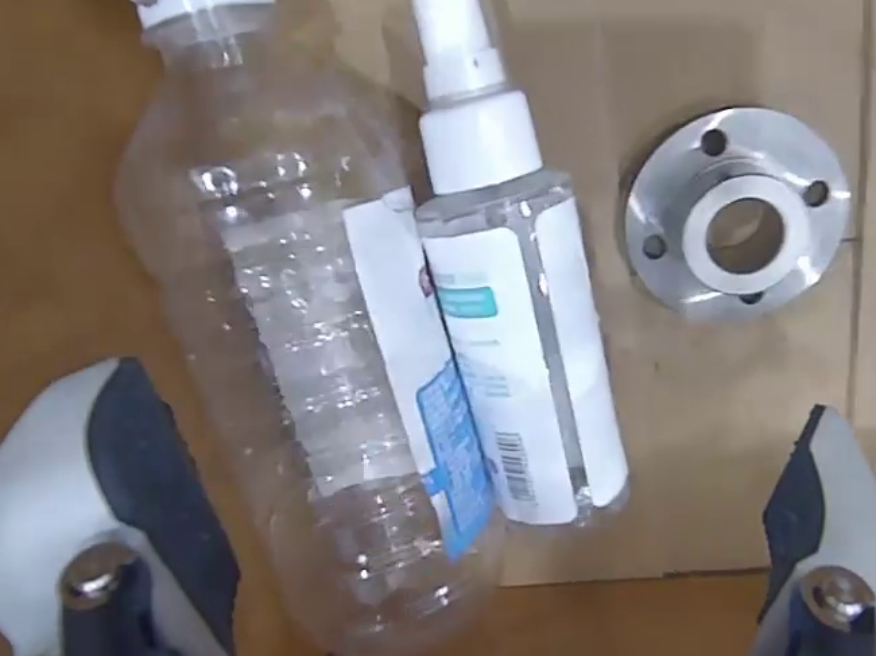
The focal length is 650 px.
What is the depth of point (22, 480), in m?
0.08
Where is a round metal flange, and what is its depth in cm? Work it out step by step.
Location: (737, 210)
Endpoints: (640, 280), (827, 148)
Apparent size = √((827 - 640)² + (280 - 148)²) = 229 px
Actual size ≈ 6.0 cm
Depth = focal length × actual size / apparent size = 650 × 6.0 / 229 = 17.0 cm
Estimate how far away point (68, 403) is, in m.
0.09
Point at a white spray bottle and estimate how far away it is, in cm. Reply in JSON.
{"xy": [497, 229], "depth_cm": 15.7}
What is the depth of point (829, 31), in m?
0.17
